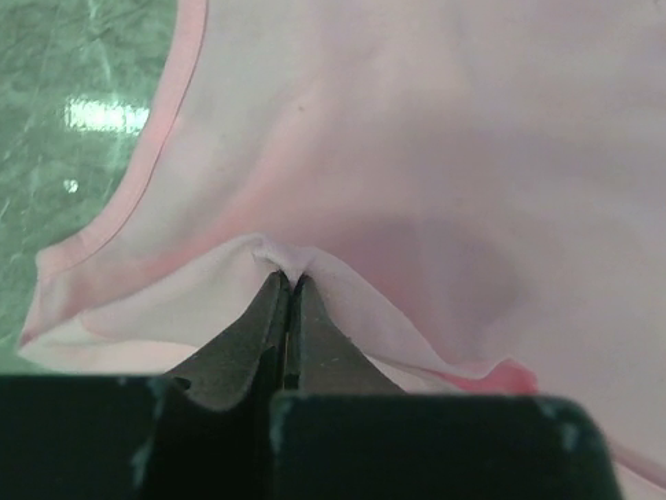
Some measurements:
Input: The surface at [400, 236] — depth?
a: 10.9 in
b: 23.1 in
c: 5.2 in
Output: a
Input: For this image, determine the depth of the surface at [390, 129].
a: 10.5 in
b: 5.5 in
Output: a
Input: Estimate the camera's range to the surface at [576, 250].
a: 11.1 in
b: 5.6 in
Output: a
